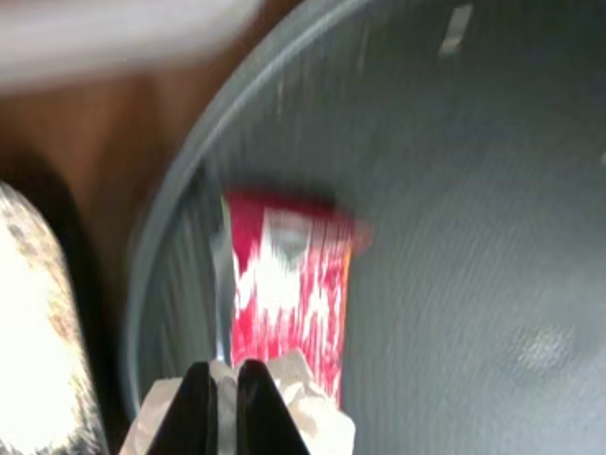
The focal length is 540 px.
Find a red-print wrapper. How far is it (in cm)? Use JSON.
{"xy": [292, 234], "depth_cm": 20.6}
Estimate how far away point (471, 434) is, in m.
0.251
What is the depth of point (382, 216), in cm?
21.0
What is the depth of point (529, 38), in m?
0.183
